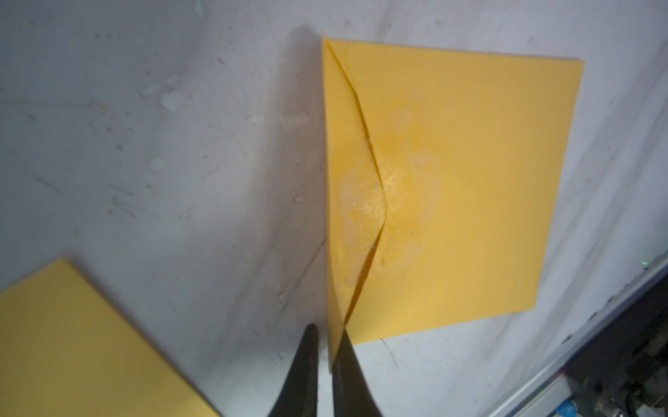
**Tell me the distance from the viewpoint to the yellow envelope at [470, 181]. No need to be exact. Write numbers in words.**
ten centimetres

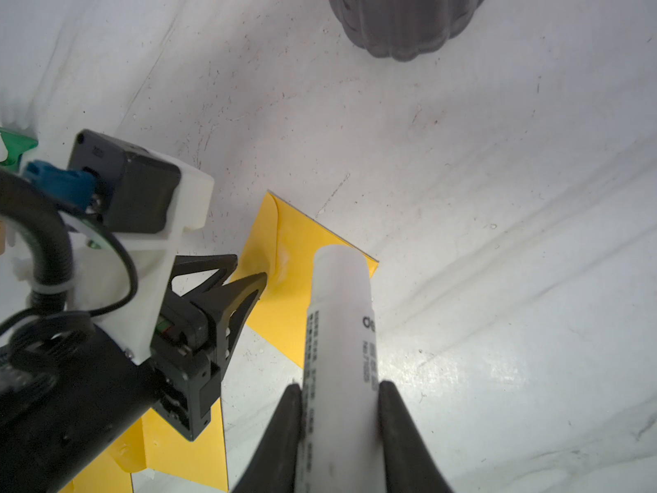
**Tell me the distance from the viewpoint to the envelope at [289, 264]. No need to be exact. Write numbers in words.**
twenty-four centimetres

